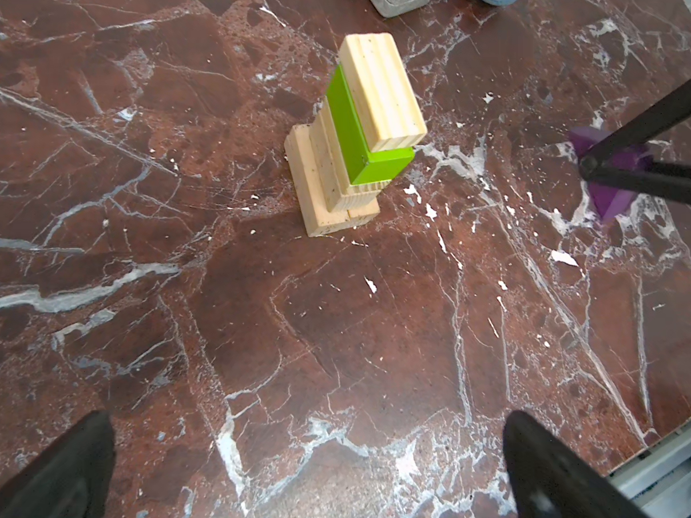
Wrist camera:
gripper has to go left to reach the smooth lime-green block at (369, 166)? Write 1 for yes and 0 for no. 0
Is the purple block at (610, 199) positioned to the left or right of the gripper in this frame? Pretty sure it's right.
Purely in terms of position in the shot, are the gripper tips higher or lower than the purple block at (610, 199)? In the shot, the gripper tips appear lower than the purple block at (610, 199).
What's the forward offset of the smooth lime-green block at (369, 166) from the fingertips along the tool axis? 13.8 cm ahead.
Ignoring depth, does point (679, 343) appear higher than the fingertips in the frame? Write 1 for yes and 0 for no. 1.
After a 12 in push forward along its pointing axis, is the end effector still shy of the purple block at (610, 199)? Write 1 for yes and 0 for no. 0
